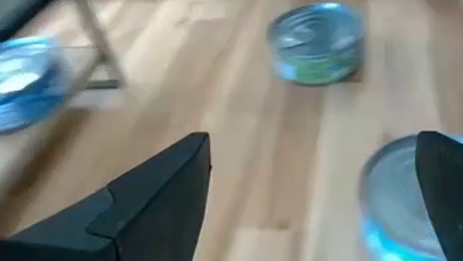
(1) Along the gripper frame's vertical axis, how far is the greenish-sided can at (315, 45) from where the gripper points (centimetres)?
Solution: It's 4.5 centimetres down in the gripper's frame.
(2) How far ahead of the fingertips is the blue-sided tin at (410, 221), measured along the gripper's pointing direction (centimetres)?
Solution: Close to 9.4 centimetres.
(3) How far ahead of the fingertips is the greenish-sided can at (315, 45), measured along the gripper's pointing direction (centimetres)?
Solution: Close to 26.3 centimetres.
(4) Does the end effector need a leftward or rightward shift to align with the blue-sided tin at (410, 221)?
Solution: Confirmed: right.
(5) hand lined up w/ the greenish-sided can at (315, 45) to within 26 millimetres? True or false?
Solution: False
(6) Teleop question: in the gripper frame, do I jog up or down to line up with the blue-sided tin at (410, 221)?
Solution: It's down.
